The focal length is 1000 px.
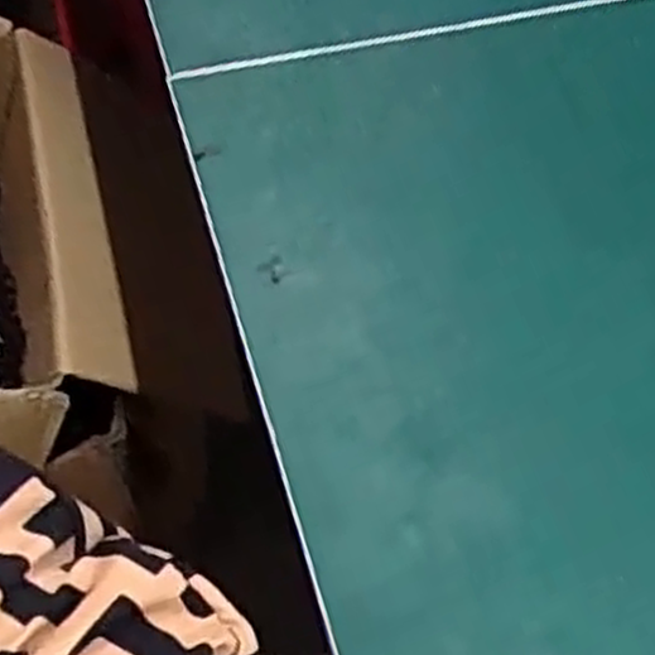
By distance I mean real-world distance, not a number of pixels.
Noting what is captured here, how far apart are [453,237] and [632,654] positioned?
0.20m

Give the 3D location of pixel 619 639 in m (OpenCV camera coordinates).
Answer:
(0.102, 0.109, 0.340)

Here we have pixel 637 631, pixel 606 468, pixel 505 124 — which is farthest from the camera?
pixel 505 124

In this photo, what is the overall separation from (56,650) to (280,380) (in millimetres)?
162

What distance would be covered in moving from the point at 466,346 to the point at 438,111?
14.4 cm

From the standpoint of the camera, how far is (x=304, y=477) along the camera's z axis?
1.262 ft

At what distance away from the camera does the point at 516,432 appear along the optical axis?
394 mm

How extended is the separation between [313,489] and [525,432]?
0.09 m

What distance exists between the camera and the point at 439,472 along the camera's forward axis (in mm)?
385

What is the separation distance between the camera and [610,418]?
39.4 cm

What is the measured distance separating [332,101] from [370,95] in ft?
0.07

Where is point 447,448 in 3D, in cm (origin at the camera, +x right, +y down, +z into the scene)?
(4.8, 4.8, 39.2)

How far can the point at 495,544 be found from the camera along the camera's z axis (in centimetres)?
36.5

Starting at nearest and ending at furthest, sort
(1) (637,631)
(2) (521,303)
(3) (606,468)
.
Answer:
(1) (637,631)
(3) (606,468)
(2) (521,303)

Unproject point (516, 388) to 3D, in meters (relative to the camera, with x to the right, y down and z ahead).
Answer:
(0.079, 0.025, 0.407)

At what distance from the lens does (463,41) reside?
54.7cm

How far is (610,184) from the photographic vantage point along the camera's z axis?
1.508ft

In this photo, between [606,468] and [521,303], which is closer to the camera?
[606,468]

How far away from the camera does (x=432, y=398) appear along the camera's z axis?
1.337 ft

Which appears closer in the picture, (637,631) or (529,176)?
(637,631)

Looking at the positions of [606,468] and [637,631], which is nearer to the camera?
[637,631]

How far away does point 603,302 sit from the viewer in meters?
0.43

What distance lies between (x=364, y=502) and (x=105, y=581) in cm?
11.5
